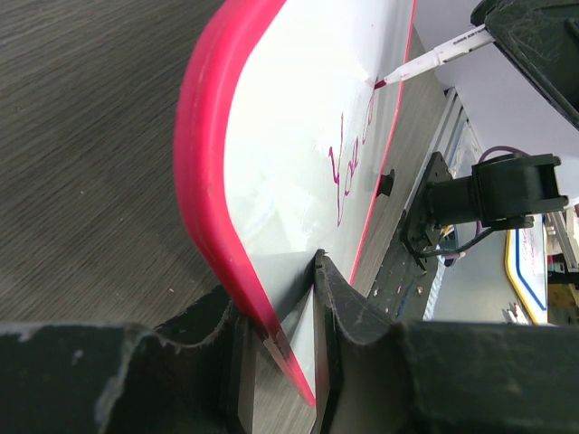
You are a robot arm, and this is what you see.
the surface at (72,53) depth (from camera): 20.4 centimetres
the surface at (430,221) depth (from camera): 49.1 centimetres
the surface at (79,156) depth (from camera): 19.9 centimetres
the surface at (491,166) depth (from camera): 41.9 centimetres
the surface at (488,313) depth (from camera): 63.6 centimetres
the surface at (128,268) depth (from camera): 20.9 centimetres
